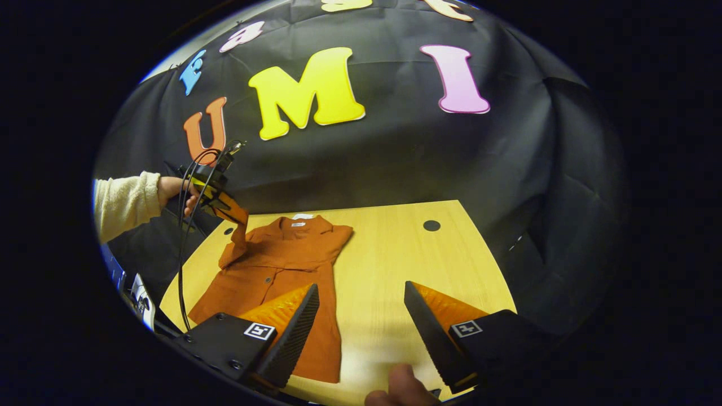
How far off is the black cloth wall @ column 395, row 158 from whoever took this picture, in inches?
21.1 in
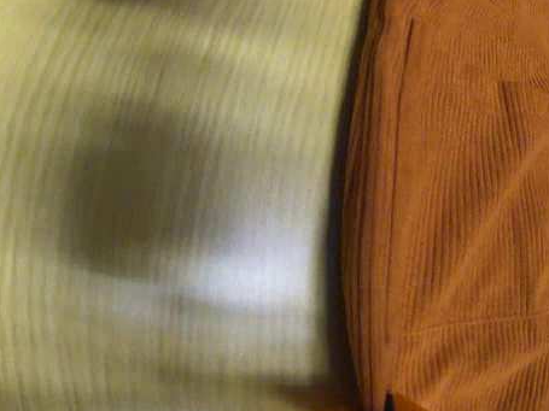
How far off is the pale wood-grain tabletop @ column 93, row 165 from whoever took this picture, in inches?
5.1 in
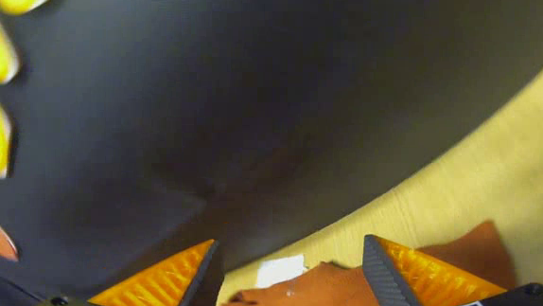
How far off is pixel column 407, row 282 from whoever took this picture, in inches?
3.8 in
